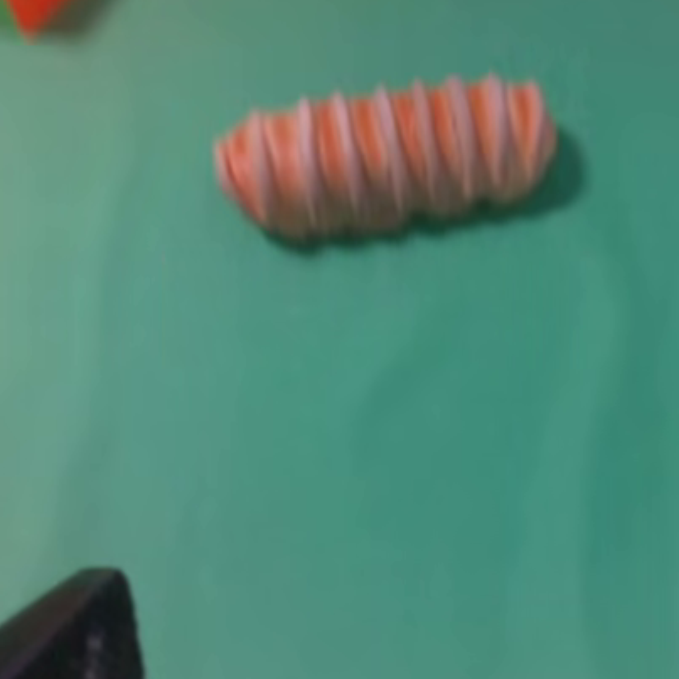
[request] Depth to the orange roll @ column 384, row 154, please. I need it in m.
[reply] 0.423 metres
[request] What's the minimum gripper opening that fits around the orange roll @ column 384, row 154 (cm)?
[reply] 5.7 centimetres
